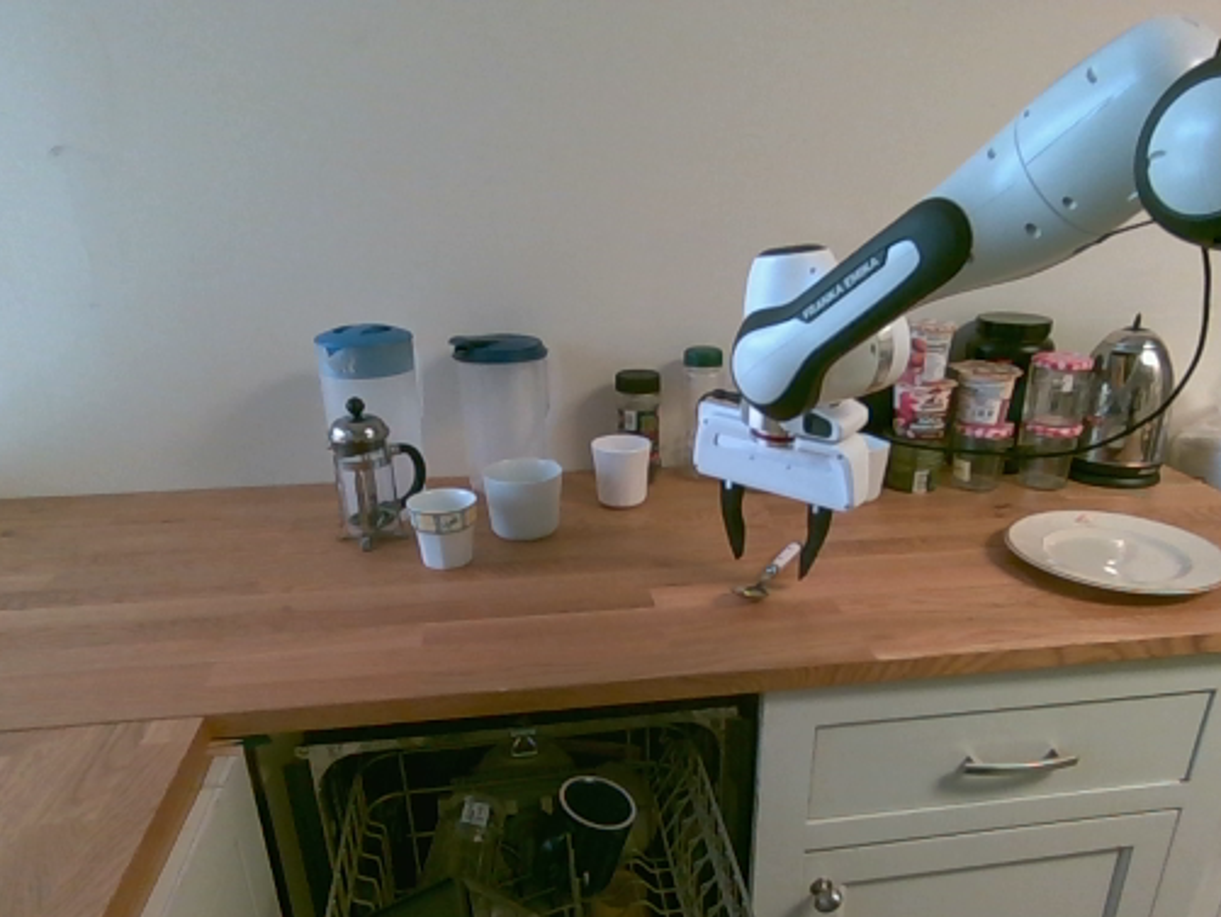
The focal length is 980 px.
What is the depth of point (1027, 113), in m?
0.670
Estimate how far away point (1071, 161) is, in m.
0.642
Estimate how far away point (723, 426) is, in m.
1.051
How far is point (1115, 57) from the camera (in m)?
0.612
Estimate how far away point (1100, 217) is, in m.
0.665
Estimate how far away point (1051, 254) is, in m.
0.702
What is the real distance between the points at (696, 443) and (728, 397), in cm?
6.5
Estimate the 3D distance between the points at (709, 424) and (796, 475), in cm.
11.5
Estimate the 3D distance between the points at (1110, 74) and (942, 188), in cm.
12.9
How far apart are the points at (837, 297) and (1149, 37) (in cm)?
25.8
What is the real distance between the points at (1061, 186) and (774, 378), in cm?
26.1
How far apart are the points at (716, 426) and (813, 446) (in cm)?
12.3
